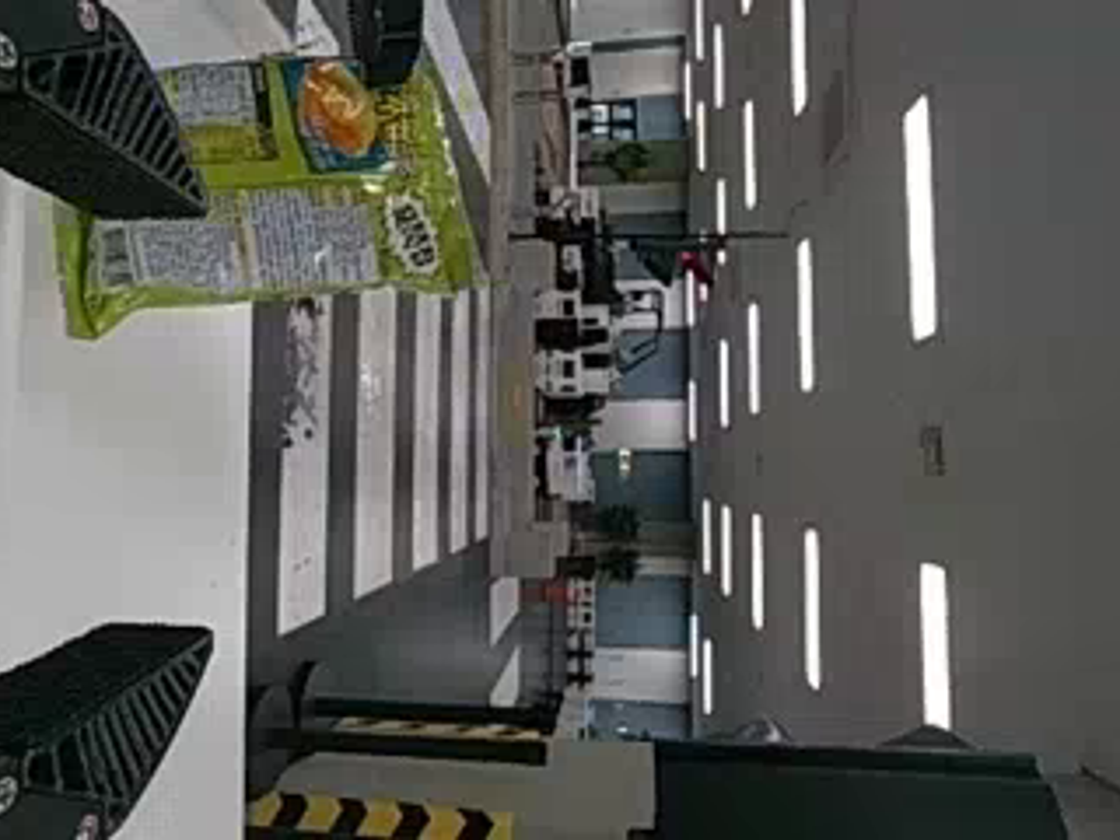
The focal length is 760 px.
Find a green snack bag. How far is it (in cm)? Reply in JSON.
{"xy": [320, 155], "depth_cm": 42.3}
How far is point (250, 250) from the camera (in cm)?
42.6
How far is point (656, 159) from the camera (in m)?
12.970
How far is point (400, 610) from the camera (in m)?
3.951
